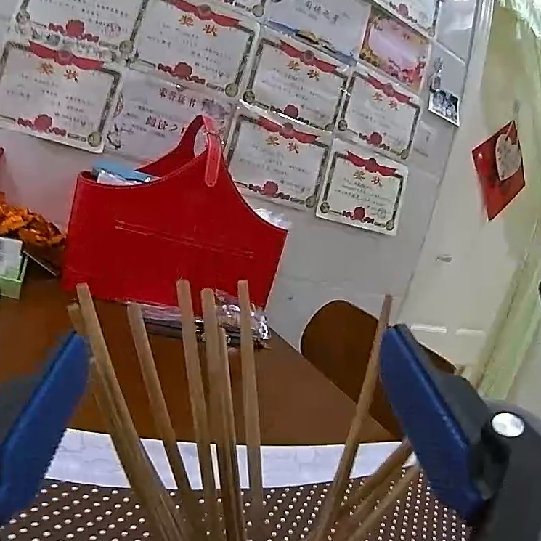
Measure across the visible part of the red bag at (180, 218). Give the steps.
Real span: about 41.7 cm
Endpoints: (71, 205), (287, 232)
Span in pixels = sqrt((287 - 71)^2 + (232 - 205)^2) = 218 px
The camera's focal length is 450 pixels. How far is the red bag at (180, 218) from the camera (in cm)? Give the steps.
Distance from the camera = focal length * real span / span in pixels = 450 * 41.7 / 218 = 86.1 cm
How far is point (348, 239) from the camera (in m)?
1.202
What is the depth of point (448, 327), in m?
1.601
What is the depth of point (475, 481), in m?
0.064
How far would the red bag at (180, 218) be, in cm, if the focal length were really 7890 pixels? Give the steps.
Distance from the camera = focal length * real span / span in pixels = 7890 * 41.7 / 218 = 1509.2 cm
